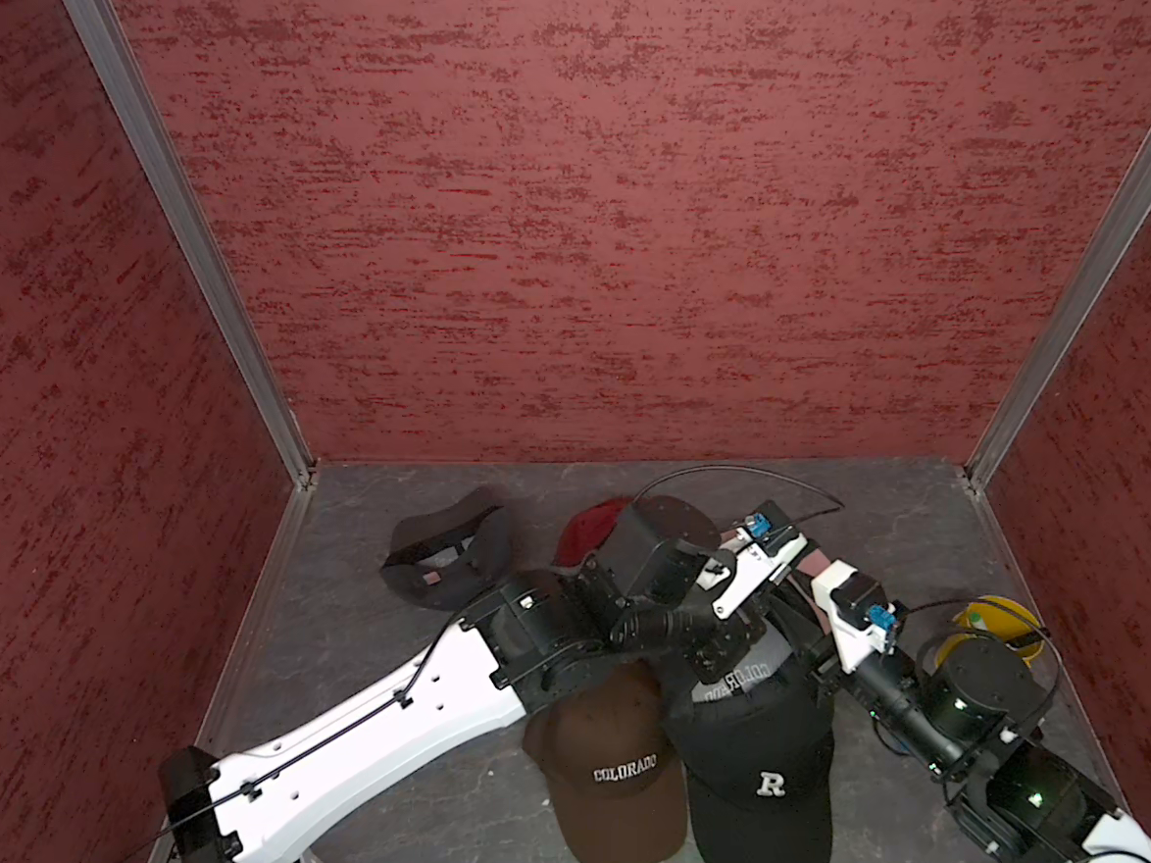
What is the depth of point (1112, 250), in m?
0.938
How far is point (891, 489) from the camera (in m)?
1.211
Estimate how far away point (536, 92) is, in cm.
80.4
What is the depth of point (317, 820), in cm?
41.8
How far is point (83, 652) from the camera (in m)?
0.757
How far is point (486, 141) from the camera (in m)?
0.846
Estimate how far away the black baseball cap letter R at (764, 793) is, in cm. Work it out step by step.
Edges: (692, 793), (836, 793)
Physical size ≈ 18.1 cm
Size in pixels = 836 - 692 = 144 px
Focal length ≈ 710 px
Depth = focal length · physical size / size in pixels = 710 · 18.1 / 144 = 89.2 cm
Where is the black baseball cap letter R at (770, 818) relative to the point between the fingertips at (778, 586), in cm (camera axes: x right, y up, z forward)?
3.4, -29.0, 18.8
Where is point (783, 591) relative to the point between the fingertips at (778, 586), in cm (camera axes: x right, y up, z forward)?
-0.2, -0.3, -2.5
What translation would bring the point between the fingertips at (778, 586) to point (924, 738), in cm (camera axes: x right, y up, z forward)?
8.6, -10.9, -11.1
